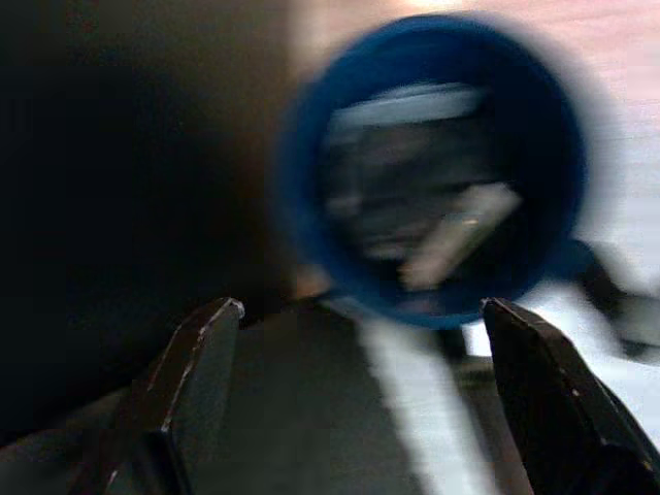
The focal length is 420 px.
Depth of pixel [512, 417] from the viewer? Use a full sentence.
The estimated depth of pixel [512, 417] from the camera is 9.6 cm.
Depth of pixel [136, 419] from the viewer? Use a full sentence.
The estimated depth of pixel [136, 419] from the camera is 6.7 cm.
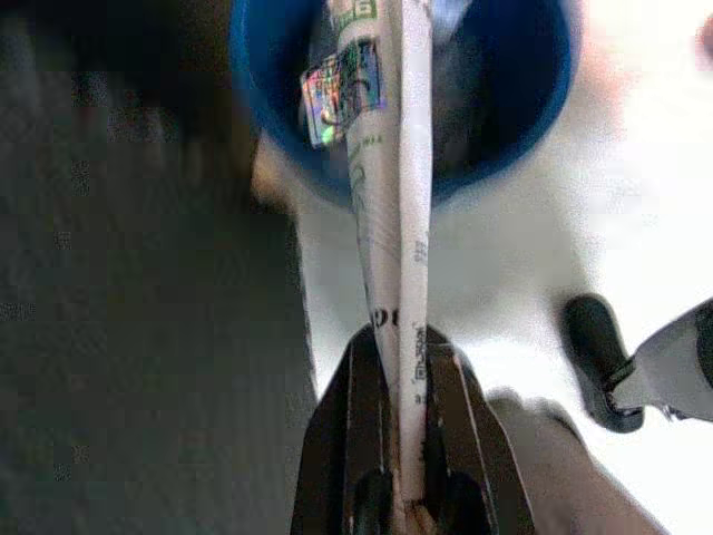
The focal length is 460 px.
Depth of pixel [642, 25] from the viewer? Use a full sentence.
The estimated depth of pixel [642, 25] from the camera is 64.3 cm.
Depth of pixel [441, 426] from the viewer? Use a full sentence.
The estimated depth of pixel [441, 426] from the camera is 7.1 cm.
